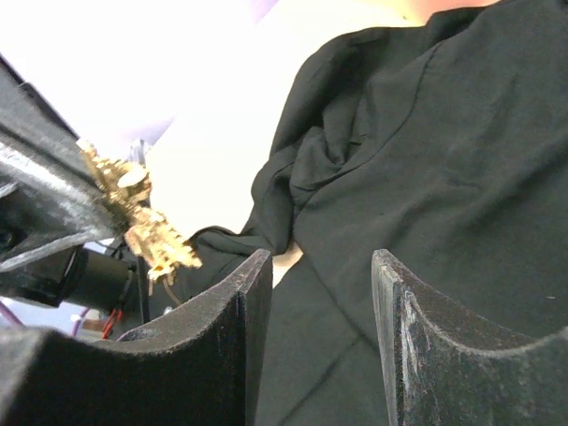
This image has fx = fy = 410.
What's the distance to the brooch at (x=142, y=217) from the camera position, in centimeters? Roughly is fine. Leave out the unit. 11
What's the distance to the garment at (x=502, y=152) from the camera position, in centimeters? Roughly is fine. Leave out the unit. 24
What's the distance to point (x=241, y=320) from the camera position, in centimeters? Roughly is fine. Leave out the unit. 10
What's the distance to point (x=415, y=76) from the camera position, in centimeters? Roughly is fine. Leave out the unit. 30
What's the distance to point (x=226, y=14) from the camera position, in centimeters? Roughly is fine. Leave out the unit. 61
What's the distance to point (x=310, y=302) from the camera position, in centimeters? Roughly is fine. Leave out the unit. 31
